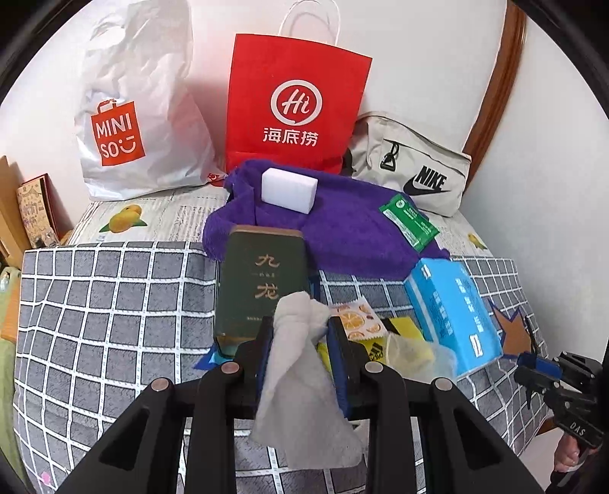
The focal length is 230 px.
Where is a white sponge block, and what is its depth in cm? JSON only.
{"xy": [286, 189], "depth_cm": 33.7}
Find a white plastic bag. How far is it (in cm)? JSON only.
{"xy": [142, 134], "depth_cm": 22.7}
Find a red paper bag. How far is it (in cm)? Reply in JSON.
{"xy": [295, 93], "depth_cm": 30.7}
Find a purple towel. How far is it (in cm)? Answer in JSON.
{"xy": [349, 237], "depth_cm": 34.6}
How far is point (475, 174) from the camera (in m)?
0.58
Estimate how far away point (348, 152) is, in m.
0.44
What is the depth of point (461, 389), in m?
0.21
